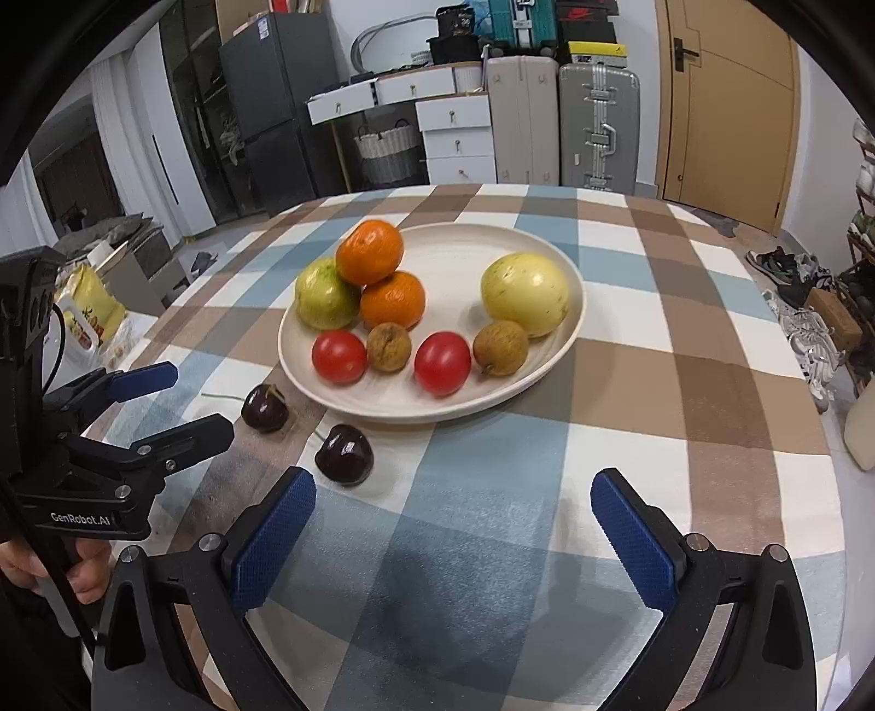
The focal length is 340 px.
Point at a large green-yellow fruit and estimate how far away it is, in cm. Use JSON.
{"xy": [524, 287], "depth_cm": 17.7}
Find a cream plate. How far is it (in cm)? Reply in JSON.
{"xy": [451, 255], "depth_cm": 29.0}
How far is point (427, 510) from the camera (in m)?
0.149
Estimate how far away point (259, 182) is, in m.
1.952
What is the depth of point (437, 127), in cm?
163.3
